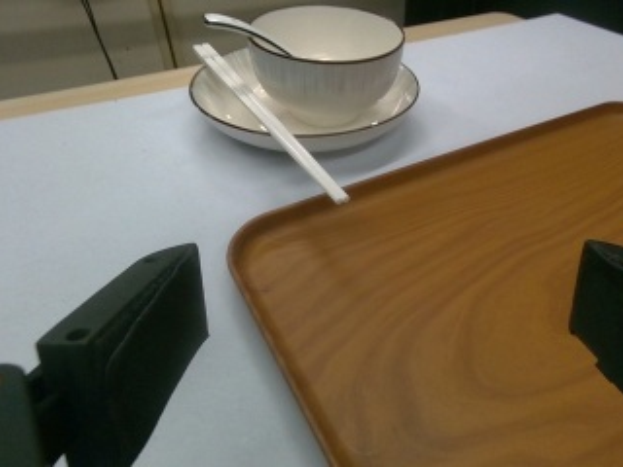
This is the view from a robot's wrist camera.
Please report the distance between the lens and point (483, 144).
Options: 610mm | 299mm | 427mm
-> 299mm
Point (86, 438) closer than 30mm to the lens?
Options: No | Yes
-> No
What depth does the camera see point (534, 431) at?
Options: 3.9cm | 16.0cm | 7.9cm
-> 16.0cm
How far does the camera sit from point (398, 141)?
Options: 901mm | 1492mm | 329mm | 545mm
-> 329mm
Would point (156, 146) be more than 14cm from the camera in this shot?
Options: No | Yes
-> Yes
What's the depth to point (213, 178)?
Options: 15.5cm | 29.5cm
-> 29.5cm
